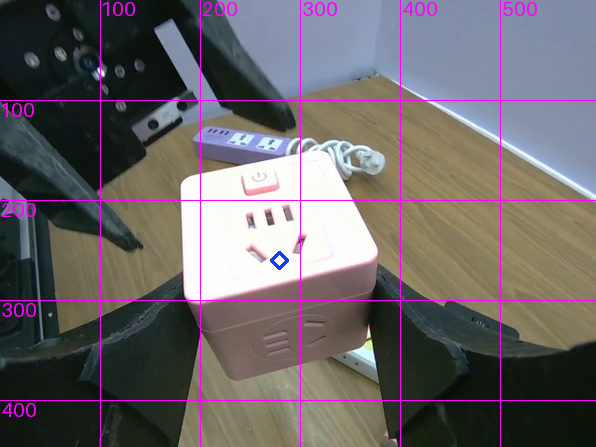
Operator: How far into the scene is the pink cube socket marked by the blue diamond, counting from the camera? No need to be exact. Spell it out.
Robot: One hundred fourteen millimetres
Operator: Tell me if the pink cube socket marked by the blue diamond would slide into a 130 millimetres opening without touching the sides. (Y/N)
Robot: Y
